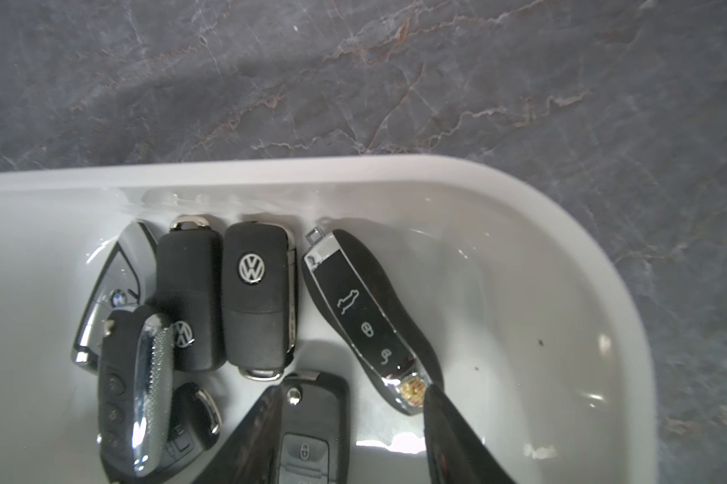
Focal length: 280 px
Moving the logo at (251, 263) away from the photo's centre by pulling: which side is the puller on, right or left?
=> left
Should the camera pan right to bring the logo to the centre of the shot?
=> no
